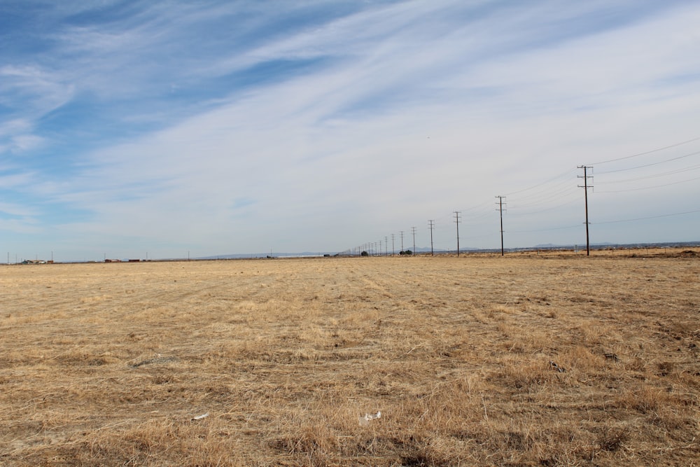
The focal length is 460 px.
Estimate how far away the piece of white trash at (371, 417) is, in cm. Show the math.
Endpoints: (359, 422), (381, 412)
Real size ~ 33.5 cm
Size in the image = sqrt((381 - 359)**2 + (422 - 412)**2) = 24 px
Depth = focal length * real size / size in the image = 460 * 33.5 / 24 = 642.1 cm
